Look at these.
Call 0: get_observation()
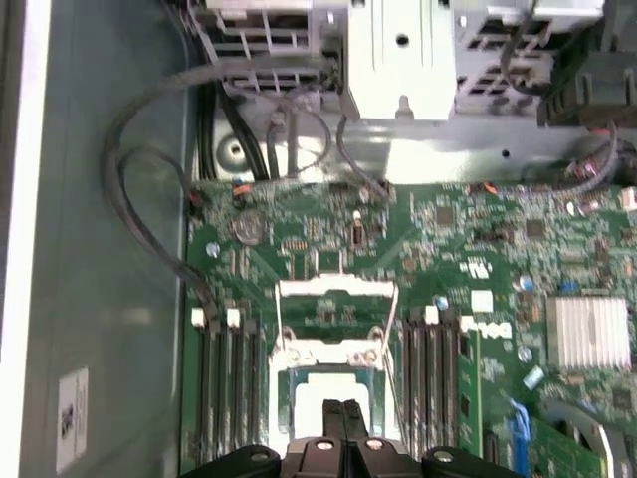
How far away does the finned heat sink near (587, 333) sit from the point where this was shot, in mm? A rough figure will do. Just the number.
236
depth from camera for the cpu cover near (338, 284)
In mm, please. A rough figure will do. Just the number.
244
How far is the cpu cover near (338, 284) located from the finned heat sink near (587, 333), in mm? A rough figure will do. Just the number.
154
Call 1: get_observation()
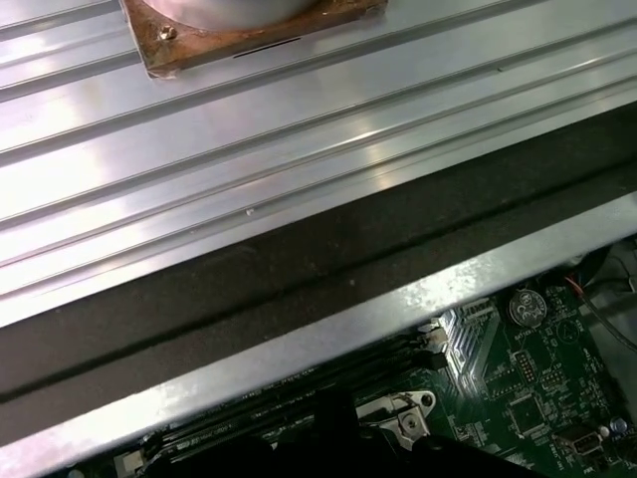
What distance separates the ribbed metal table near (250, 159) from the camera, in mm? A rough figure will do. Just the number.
237
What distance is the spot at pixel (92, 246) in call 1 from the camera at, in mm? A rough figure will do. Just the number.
221
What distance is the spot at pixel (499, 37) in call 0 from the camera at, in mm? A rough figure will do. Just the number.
200
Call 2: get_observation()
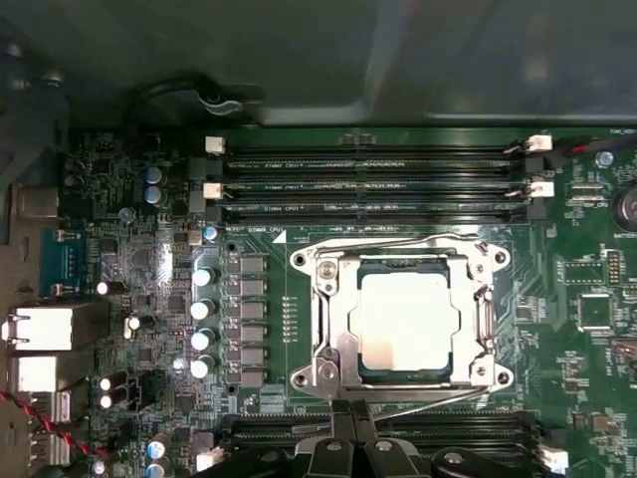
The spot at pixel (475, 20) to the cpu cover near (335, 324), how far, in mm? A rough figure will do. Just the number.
126
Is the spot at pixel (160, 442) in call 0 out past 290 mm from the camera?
no
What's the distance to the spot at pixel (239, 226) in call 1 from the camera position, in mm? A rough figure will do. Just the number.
230
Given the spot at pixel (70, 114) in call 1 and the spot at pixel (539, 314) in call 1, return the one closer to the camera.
spot at pixel (539, 314) in call 1
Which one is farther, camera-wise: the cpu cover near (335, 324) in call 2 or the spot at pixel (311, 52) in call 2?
cpu cover near (335, 324) in call 2
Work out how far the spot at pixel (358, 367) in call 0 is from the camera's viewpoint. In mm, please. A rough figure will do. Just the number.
234
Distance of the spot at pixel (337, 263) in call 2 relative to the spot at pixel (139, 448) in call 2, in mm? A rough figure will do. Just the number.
126
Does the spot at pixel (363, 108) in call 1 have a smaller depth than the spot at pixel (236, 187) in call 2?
no
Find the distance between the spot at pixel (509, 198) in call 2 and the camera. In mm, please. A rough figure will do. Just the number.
183
